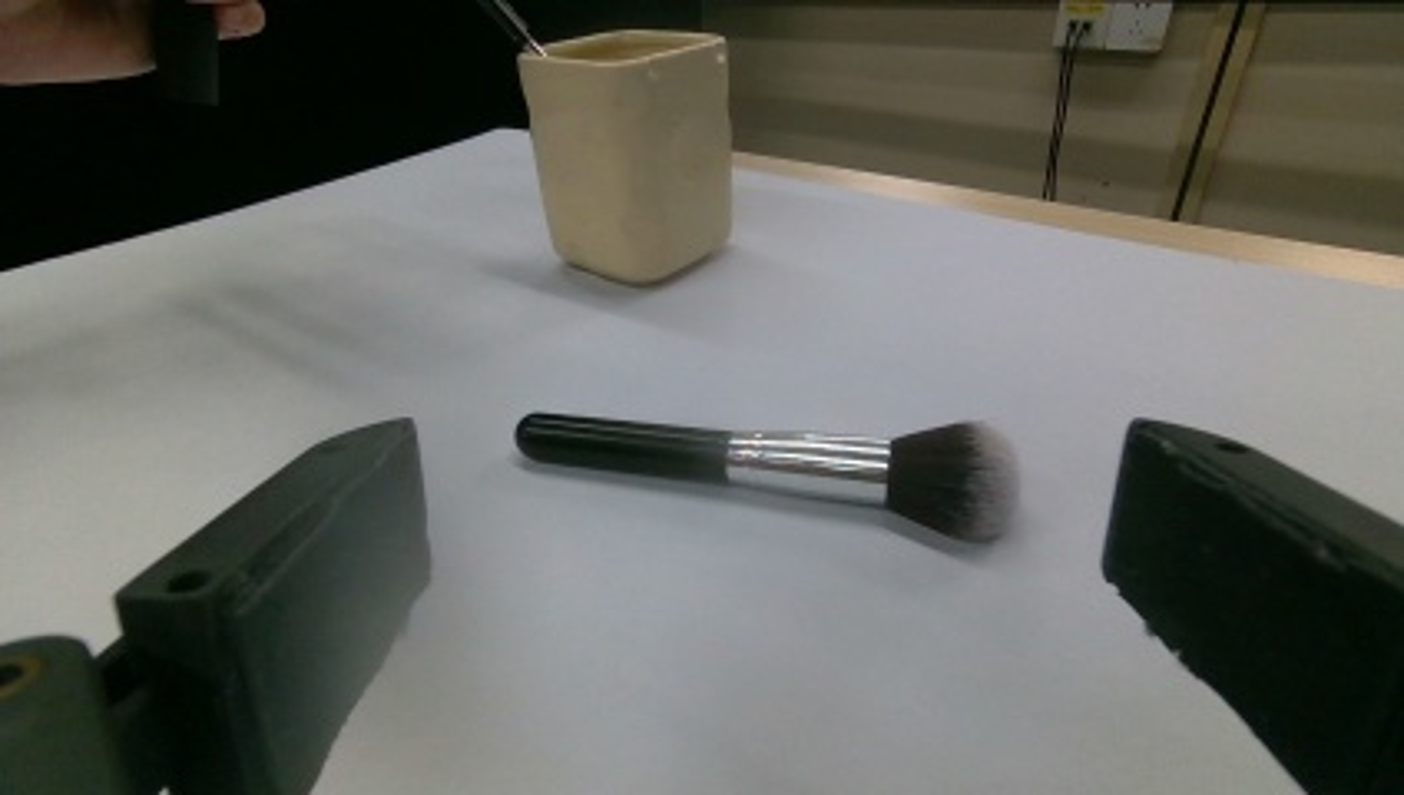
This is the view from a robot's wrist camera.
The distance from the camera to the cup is 12.3 in.
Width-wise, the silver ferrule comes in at 0.7 in.
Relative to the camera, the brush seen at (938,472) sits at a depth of 8.2 in.
